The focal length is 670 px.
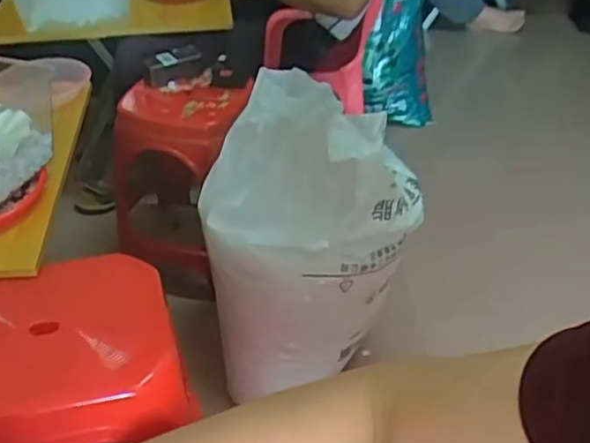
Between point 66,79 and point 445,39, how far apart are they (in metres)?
1.904

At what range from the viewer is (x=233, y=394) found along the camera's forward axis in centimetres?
126.5

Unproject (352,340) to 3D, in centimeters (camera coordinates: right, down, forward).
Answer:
(10.3, 22.6, 127.5)

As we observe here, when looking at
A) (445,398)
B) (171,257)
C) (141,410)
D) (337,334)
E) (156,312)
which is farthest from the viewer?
(171,257)

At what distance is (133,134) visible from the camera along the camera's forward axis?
4.797 ft

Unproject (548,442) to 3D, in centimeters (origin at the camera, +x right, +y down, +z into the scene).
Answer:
(10.6, 9.5, 29.5)

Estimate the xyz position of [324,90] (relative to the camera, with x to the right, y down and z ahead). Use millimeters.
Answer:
(44, -222, 1195)

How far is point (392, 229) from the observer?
3.684 ft

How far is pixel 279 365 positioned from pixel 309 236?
10.97 inches

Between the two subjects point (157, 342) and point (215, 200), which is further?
point (215, 200)

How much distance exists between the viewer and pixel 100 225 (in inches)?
75.32

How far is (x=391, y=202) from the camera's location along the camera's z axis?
1092 mm

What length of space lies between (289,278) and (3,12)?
1.024 m

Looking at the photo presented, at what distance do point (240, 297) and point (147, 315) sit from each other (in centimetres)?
32.6

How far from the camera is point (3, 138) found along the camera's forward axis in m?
1.021

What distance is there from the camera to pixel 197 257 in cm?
154.3

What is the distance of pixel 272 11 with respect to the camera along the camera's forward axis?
172.1 centimetres

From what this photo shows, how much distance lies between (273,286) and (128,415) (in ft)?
1.410

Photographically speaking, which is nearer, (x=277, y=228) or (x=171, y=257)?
(x=277, y=228)

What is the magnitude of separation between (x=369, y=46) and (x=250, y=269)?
1.129 meters

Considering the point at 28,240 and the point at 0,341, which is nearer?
the point at 0,341

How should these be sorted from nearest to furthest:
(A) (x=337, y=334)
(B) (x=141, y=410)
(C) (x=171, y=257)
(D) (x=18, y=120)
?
(B) (x=141, y=410), (D) (x=18, y=120), (A) (x=337, y=334), (C) (x=171, y=257)

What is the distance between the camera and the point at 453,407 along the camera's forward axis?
1.073 ft
